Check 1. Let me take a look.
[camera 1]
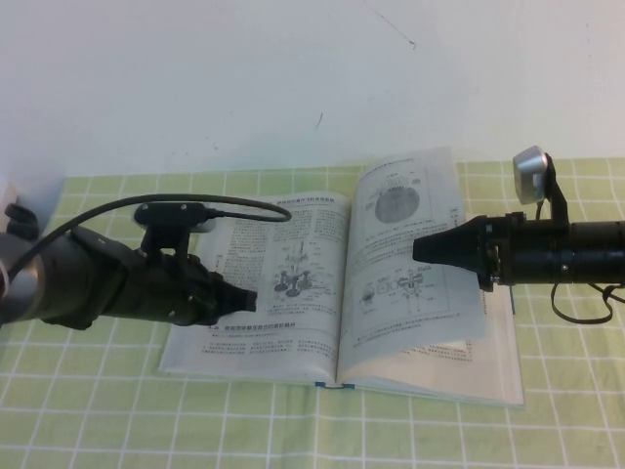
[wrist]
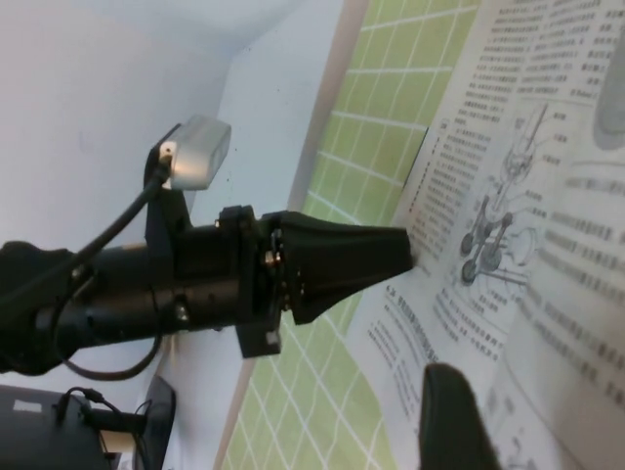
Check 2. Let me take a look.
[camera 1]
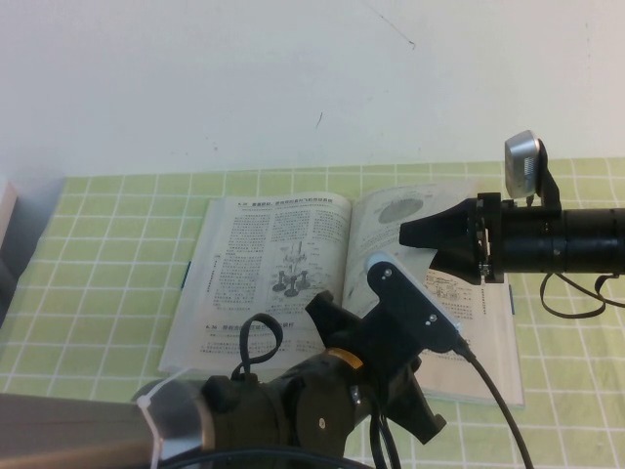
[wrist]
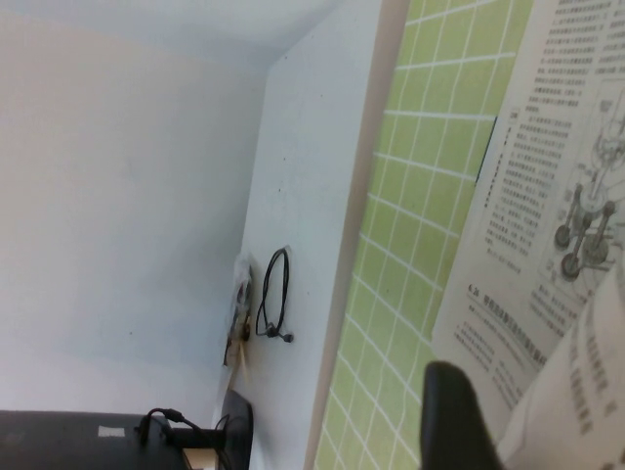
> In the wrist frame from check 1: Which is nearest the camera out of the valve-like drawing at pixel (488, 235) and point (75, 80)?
The valve-like drawing at pixel (488, 235).
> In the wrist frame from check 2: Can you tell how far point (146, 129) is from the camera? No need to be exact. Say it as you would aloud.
One hundred twenty-six centimetres.
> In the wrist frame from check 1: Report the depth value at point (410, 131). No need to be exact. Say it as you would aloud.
Forty-two centimetres.
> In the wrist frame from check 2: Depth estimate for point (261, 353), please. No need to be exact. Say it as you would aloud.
Ninety-one centimetres.
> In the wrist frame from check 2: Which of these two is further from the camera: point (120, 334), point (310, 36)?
Point (120, 334).
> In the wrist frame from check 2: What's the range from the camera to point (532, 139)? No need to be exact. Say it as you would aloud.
Thirty-two centimetres.
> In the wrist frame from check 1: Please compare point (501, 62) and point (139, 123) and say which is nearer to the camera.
Point (501, 62).
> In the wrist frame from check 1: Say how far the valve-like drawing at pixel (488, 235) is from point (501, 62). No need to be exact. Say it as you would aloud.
Ten centimetres.
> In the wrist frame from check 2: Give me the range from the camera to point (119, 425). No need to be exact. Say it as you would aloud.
Ninety-eight centimetres.
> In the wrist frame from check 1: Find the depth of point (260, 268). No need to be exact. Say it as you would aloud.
Thirty-two centimetres.
